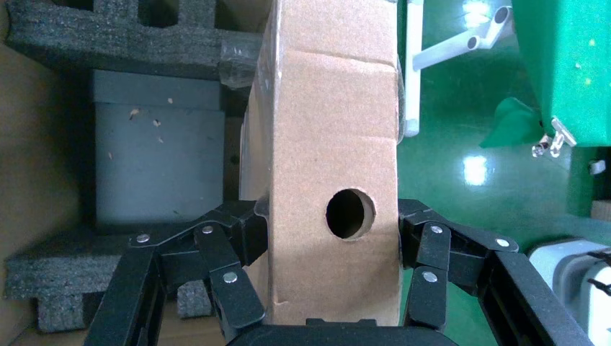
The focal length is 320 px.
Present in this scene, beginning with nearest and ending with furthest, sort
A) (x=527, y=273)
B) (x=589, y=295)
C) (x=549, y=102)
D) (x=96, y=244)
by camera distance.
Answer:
(x=527, y=273) → (x=96, y=244) → (x=549, y=102) → (x=589, y=295)

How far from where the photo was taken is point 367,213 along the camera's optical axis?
125 mm

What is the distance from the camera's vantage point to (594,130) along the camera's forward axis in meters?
0.595

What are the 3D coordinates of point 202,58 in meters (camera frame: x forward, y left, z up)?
(0.357, 0.119, 0.134)

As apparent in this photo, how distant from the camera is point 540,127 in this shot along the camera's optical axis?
0.617 m

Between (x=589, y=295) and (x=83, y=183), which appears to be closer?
(x=83, y=183)

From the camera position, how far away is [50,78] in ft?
1.263

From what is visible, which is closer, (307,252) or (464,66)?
(307,252)

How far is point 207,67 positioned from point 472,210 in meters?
1.209

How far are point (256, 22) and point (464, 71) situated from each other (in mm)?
997

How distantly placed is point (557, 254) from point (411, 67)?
96.8cm

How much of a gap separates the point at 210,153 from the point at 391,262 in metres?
0.382

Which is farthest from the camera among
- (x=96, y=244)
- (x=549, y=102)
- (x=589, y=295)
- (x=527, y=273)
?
(x=589, y=295)

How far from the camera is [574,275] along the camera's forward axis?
3.898 ft

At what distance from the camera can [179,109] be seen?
17.09 inches

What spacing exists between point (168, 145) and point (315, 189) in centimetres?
38.4

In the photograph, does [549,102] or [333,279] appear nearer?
[333,279]

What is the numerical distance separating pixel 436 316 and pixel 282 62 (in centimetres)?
9.5

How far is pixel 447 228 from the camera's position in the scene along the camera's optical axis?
4.48 inches

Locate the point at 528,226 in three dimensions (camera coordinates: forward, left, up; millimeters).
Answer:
(1353, -959, -218)

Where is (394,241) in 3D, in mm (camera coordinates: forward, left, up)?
(124, -34, -26)

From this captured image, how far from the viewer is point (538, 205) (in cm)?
135.1

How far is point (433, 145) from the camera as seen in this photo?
1.173m
